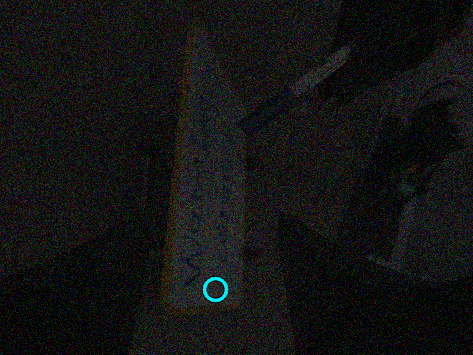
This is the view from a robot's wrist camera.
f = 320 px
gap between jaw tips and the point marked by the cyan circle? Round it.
Approx. 0.22 meters.
